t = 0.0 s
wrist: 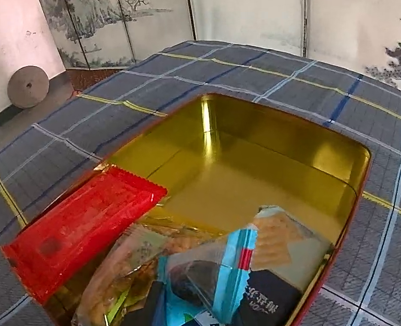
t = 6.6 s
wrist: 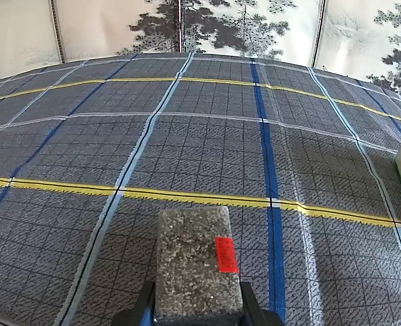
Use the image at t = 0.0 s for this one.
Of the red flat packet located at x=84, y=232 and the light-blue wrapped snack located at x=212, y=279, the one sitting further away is the red flat packet.
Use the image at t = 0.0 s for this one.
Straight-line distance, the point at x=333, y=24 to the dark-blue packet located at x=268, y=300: 39.5in.
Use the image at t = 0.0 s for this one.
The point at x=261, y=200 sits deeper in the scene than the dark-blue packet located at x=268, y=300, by 3.9in.
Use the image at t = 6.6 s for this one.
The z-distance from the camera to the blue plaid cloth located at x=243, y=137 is 9.0in.
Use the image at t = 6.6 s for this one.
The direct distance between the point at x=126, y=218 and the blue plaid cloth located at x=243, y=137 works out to 4.8in.
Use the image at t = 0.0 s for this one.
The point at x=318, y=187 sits 8.8in from the camera.
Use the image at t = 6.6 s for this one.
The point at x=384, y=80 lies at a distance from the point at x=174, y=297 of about 45.9in.
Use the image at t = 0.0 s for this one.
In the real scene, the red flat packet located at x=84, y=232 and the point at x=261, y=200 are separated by 5.7in, point to point.
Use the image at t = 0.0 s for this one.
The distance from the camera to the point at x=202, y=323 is 4.2in.
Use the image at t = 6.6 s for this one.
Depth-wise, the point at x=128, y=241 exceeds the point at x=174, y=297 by 2.0in.
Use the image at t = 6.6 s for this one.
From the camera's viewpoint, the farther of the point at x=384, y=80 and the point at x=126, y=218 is the point at x=384, y=80.
